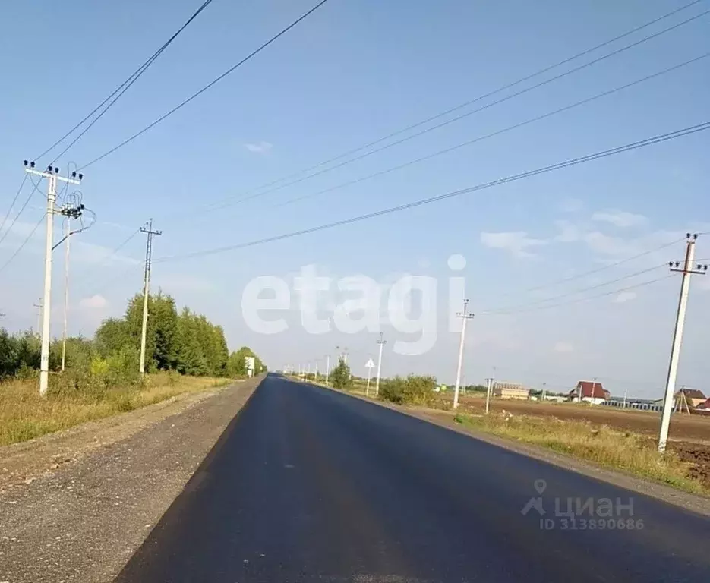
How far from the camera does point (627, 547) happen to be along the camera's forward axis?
25.5 ft

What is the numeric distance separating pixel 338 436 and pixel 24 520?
11.8 m

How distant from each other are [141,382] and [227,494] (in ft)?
117

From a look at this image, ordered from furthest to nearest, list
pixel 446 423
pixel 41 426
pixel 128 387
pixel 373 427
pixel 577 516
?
pixel 128 387, pixel 446 423, pixel 373 427, pixel 41 426, pixel 577 516

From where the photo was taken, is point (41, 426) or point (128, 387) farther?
point (128, 387)

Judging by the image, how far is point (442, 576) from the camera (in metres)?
6.11

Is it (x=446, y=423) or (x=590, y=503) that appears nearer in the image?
(x=590, y=503)

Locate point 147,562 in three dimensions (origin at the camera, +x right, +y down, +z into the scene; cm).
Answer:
(-186, 243, 620)

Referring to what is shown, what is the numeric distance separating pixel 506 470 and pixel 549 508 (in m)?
4.17

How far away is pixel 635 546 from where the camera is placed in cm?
785

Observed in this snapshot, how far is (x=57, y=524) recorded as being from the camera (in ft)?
24.8

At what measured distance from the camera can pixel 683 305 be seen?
32.6 meters

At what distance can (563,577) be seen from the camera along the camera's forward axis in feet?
20.7

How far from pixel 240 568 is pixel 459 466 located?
8591 millimetres

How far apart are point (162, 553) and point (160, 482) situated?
4.36 metres

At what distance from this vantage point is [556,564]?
22.2 ft

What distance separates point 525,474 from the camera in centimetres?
1374

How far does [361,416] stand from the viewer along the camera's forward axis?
29781mm

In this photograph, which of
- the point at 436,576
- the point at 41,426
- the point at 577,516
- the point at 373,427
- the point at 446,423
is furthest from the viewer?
the point at 446,423

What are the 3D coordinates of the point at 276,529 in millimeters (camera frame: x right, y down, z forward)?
(-866, 2635, 7672)

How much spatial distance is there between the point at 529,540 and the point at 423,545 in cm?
136

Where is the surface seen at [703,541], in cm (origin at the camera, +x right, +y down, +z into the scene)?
(429, 308, 853)
